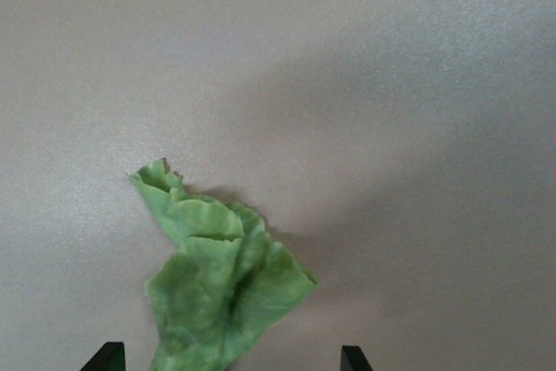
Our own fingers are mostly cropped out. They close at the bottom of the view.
tip-to-green lettuce offset (cm) ... 0.2 to the left, 3.4 up, 1.3 forward
